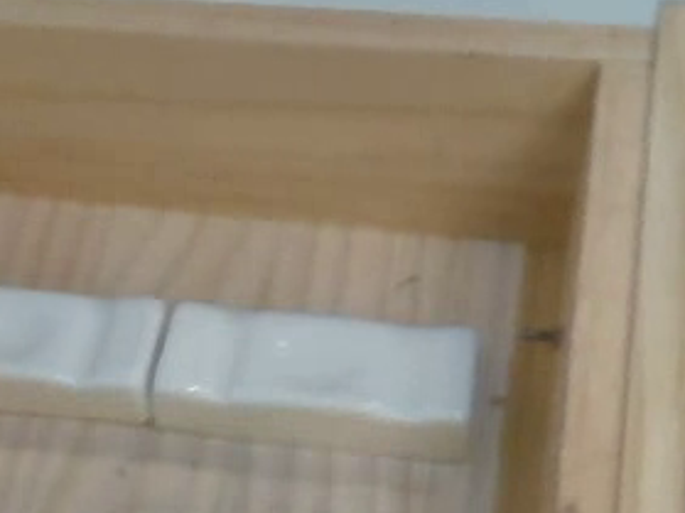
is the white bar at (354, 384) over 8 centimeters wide nope
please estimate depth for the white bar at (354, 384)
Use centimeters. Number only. 48.0
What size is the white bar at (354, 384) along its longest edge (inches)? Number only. 4.1
